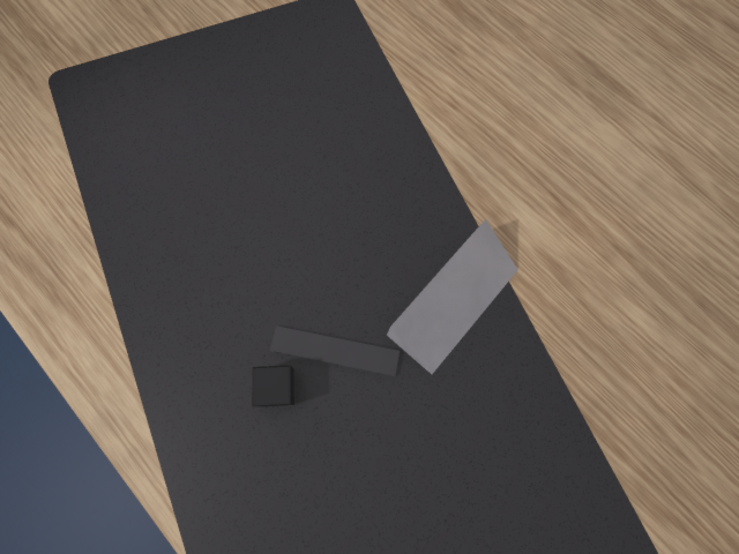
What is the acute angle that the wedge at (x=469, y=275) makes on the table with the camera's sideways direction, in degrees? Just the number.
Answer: 49
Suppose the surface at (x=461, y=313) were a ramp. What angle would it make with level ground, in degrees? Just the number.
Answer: 36
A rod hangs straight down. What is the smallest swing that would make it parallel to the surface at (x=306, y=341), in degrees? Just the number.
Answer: 90
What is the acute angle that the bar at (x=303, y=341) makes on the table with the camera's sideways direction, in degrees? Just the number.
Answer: 11
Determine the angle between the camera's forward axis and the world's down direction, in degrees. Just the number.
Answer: 18
